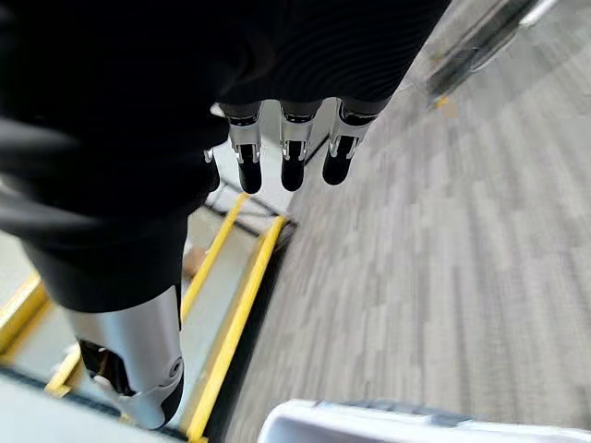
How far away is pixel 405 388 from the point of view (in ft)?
2.263

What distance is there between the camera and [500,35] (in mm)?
1092

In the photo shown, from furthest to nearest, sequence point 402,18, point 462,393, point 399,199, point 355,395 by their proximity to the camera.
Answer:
point 399,199, point 355,395, point 462,393, point 402,18

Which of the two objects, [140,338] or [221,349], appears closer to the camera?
[140,338]

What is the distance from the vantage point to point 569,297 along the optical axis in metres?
0.503

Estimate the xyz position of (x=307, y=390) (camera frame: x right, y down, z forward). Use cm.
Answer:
(8.6, 53.5, 100.7)

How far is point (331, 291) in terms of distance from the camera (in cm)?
120.1

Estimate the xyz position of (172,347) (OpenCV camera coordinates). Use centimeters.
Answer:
(-3.3, 3.3, 8.7)

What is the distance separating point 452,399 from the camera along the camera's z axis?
58.8cm

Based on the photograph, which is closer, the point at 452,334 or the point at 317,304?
the point at 452,334

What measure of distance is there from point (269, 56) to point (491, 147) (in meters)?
1.029

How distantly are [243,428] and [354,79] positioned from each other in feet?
4.763

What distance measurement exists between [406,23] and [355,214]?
1.328m

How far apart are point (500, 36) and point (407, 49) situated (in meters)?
1.467

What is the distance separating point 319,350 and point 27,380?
3.987 ft

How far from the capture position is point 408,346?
0.742 m

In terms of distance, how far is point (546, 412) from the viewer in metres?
0.451

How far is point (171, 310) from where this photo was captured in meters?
0.082

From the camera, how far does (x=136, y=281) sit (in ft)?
0.228

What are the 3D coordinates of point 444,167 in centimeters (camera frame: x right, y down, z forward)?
(55.0, -23.1, 98.9)

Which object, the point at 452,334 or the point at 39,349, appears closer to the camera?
the point at 452,334

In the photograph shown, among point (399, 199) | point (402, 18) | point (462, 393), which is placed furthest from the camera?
point (399, 199)

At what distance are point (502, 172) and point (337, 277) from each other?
0.662 metres
